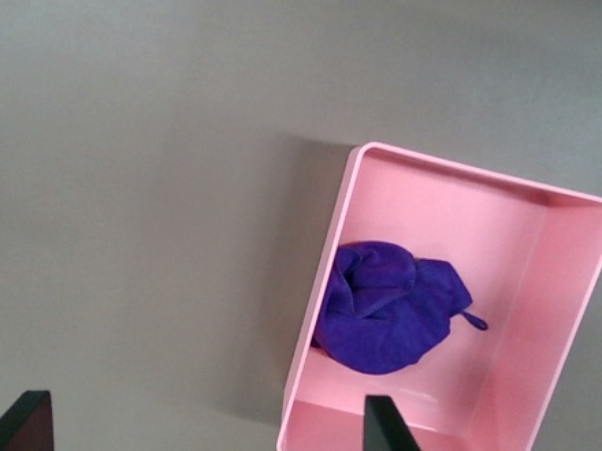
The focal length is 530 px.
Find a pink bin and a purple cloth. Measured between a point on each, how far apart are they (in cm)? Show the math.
Pink bin: at (526, 243), depth ≈ 57.3 cm
Purple cloth: at (391, 302), depth ≈ 54.5 cm
Gap in the image plane ≈ 16.5 cm
Depth gap = 57.3 − 54.5 = 2.8 cm
Straight-line distance = √(gap in the image plane² + depth gap²) = √(16.5² + 2.8²) = 16.7 cm
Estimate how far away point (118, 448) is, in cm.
63.9
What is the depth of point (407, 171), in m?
0.563
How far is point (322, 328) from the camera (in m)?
0.537
